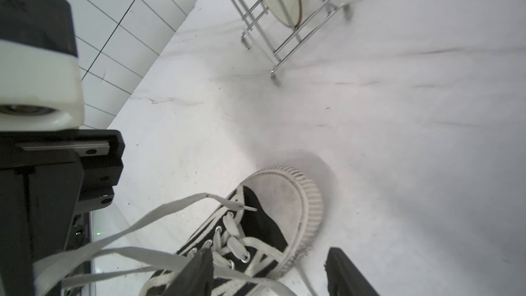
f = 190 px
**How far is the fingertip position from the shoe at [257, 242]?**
83 millimeters

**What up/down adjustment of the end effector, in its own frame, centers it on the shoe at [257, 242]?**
59 millimeters down

